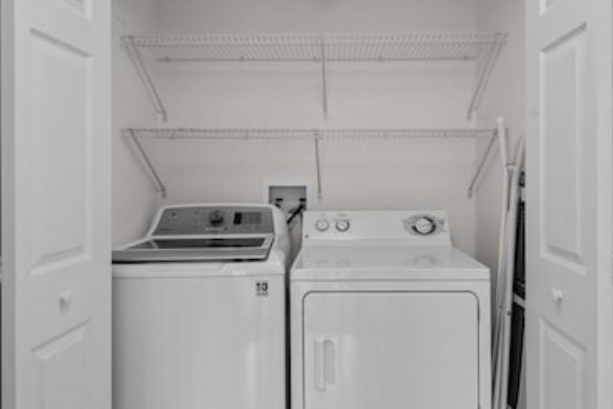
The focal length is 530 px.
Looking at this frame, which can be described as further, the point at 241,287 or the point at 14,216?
the point at 241,287

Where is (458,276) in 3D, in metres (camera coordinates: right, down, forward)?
(0.52, 0.25, 1.82)

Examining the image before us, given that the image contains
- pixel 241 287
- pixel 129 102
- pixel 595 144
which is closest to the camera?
pixel 595 144

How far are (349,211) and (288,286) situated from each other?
29.7 inches

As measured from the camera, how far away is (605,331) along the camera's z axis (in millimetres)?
1217

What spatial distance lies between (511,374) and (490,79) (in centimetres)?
132

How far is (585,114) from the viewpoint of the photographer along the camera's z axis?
1.28m

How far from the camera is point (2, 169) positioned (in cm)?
125

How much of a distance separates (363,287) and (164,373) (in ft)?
2.42

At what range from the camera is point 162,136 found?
258 centimetres

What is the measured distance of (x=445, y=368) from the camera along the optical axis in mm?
1819

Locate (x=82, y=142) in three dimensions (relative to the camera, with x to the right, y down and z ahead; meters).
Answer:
(-0.65, -0.18, 1.58)

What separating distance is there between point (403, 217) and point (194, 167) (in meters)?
1.10

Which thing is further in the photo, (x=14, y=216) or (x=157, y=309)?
(x=157, y=309)

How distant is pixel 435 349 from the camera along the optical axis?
5.97 feet

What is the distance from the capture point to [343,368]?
1.85m

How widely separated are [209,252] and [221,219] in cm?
60

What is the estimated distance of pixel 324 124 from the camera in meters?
2.75

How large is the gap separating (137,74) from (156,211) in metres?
0.69

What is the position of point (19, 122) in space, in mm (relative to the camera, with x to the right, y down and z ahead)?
(-662, -190, 1257)

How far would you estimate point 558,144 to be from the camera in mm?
1449

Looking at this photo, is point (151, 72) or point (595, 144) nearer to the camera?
point (595, 144)

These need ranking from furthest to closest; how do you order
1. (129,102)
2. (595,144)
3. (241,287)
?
1. (129,102)
2. (241,287)
3. (595,144)
